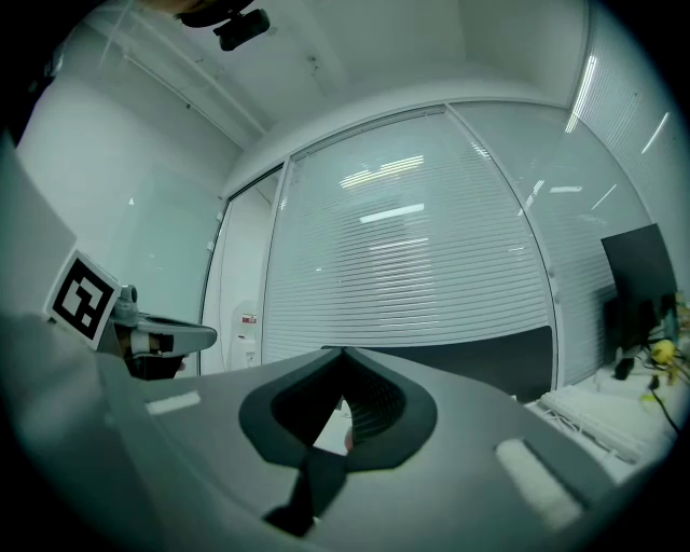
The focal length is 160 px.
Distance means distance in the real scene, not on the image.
1. Checking: how far is the spot at pixel (321,248) from the spot at pixel (322,216)?
18.4 centimetres
2. Determine the distance from the spot at pixel (337,273) to the spot at pixel (361,242).
16.3 centimetres
3. Check which of the spot at pixel (240,239) and the spot at pixel (337,273) is farther from the camera.
The spot at pixel (240,239)
4. Between the spot at pixel (240,239) and the spot at pixel (437,289), how far is it?
203.9 centimetres
